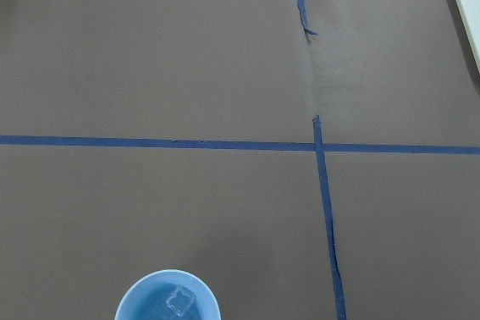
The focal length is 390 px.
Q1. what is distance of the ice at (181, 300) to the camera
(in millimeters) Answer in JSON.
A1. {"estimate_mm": 338}

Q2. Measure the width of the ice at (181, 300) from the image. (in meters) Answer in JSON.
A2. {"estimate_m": 0.019}

